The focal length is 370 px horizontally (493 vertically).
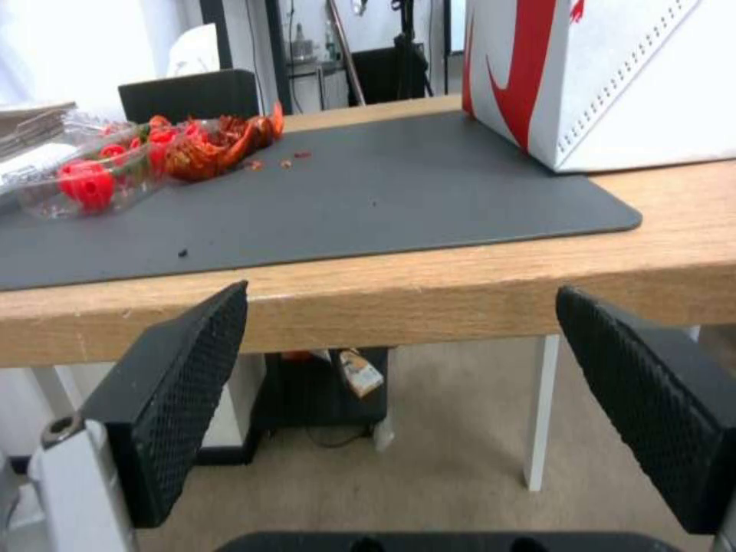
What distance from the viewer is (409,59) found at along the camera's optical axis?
1.972 meters

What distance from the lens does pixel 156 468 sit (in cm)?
7.4

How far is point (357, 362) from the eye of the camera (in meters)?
1.297

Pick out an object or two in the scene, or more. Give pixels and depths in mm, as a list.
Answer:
- takeout bag [614,77]: 210 mm

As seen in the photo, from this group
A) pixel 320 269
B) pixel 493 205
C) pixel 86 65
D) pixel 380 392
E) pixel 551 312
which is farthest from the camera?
pixel 380 392

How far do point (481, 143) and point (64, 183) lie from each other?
33.6cm

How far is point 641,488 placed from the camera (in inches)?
37.94

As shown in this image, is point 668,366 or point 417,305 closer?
point 668,366

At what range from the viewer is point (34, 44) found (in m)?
0.765

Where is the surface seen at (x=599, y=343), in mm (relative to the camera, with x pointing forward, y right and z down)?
(100, 62, 14)

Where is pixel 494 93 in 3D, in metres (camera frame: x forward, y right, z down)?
(0.328, 0.109, -0.121)

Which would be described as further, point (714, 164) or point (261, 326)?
point (714, 164)

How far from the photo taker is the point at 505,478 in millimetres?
1039

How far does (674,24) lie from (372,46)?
2.686 meters

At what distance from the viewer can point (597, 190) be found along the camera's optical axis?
197 millimetres

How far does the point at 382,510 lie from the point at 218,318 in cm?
103.2

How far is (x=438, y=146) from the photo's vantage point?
33.2cm

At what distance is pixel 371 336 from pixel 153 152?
27.9cm
